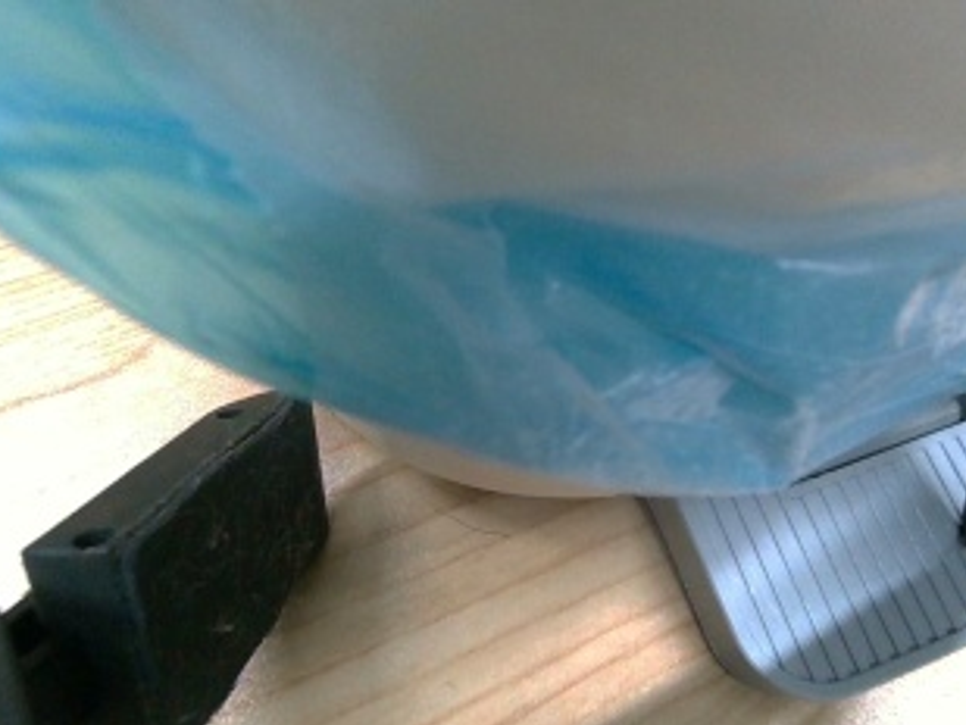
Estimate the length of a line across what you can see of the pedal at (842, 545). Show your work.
True size ≈ 3.1 cm
Edges: (820, 473), (885, 679)
Size in pixels = √((885 − 820)² + (679 − 473)²) = 216 px
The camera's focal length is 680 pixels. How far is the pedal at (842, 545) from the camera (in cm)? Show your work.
Depth = focal length × true size ÷ size in pixels = 680 × 3.1 ÷ 216 = 9.8 cm
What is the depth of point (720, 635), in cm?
9.5
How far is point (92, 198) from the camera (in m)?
0.087
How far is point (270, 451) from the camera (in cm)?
7.4
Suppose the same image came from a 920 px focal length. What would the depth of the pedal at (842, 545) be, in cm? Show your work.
Depth = focal length × true size ÷ size in pixels = 920 × 3.1 ÷ 216 = 13.2 cm
